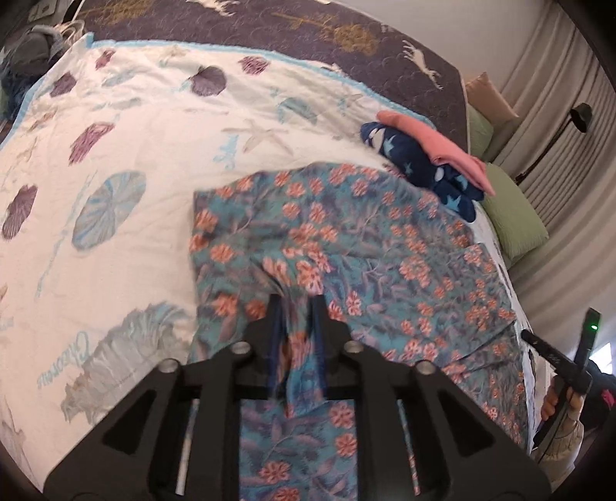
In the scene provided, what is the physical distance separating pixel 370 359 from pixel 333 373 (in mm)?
13

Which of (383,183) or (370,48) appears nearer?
(383,183)

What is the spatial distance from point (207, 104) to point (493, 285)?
0.693 m

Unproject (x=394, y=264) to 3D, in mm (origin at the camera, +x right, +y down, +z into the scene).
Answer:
(101, 22, 233)

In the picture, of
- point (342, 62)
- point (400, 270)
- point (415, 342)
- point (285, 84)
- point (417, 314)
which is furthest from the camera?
point (342, 62)

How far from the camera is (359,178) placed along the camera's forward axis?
10.14 inches

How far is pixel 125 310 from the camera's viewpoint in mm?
134

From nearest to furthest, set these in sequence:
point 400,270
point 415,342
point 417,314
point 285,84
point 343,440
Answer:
point 343,440
point 415,342
point 417,314
point 400,270
point 285,84

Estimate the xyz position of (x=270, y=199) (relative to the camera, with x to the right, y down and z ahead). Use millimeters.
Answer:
(-26, -42, 222)

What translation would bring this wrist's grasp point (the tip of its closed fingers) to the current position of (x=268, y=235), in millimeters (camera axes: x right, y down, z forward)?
(-25, -41, 70)

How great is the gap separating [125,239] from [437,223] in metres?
0.395

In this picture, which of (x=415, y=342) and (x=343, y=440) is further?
(x=415, y=342)

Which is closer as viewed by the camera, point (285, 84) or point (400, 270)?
point (400, 270)

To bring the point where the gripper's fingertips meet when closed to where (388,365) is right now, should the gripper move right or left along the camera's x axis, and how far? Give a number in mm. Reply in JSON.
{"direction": "right", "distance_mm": 31}

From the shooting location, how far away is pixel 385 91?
731 millimetres

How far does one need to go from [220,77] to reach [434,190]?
1.864ft

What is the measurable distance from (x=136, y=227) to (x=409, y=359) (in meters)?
0.264

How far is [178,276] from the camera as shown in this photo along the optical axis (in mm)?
162

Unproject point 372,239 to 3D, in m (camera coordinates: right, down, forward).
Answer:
(0.079, -0.004, 0.246)

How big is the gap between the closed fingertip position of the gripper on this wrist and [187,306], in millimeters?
81

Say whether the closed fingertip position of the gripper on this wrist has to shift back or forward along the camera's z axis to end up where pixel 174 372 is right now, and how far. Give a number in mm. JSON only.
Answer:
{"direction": "back", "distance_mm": 72}

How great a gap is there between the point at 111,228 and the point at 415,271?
1.045ft

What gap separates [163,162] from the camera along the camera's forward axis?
0.777ft

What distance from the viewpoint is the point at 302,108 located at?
1.834ft

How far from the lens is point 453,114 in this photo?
32.99 inches

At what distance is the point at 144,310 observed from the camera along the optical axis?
0.139 metres

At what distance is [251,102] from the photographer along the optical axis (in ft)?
1.649
